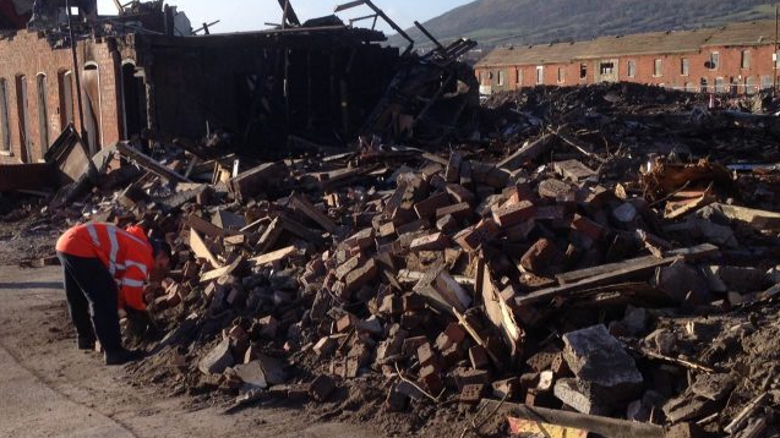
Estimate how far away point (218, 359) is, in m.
8.48
